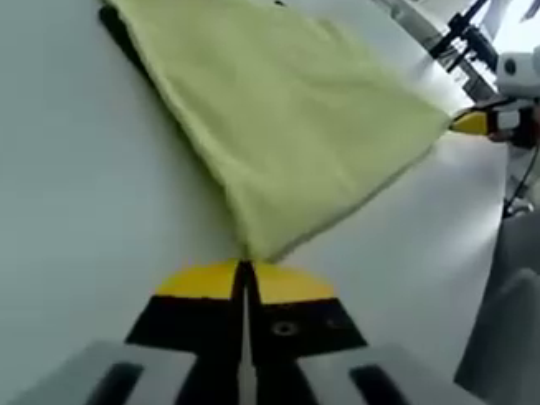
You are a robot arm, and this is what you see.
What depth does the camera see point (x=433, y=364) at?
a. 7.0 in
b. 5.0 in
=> a.
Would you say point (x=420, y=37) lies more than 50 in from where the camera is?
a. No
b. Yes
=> b.
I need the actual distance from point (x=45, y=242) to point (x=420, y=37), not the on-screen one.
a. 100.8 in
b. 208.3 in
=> a.
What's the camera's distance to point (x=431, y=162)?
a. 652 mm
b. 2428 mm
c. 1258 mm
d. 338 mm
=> d.
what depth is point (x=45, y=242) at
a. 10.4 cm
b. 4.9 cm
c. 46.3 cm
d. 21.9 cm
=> a.
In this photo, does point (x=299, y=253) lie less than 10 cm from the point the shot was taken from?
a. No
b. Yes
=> a.
